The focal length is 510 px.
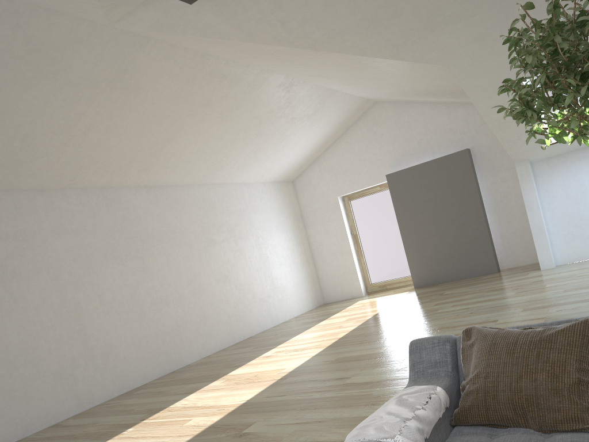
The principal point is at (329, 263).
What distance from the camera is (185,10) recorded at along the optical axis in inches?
182

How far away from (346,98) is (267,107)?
1876 mm

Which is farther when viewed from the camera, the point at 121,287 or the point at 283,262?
the point at 283,262

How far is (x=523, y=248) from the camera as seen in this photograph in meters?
9.01

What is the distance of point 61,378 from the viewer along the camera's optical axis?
607 centimetres

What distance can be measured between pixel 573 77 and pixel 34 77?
15.6 ft

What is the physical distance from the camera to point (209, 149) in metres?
7.83

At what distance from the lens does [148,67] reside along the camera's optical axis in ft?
18.1

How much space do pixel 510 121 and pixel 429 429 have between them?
5.95 metres

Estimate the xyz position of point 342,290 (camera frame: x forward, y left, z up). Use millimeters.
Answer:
(10973, -273, -592)

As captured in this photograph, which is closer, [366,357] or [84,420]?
[366,357]

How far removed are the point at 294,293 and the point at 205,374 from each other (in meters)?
4.03

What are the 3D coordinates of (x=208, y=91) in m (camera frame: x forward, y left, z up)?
(6.52, 1.55, 2.20)

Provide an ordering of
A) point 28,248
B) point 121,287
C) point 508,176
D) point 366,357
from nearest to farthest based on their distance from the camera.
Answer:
point 366,357 → point 28,248 → point 121,287 → point 508,176

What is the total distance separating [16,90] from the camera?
4794mm

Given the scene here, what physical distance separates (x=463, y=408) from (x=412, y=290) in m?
7.80

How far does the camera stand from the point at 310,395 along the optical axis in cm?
436

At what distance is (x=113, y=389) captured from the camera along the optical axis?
21.7ft

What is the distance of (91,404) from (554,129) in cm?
617

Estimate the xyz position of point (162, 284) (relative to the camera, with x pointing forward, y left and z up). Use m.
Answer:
(7.61, 2.50, -0.32)

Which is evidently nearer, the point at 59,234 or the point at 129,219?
the point at 59,234

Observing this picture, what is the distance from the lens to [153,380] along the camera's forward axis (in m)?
7.14

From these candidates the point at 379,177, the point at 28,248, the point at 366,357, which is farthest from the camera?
the point at 379,177
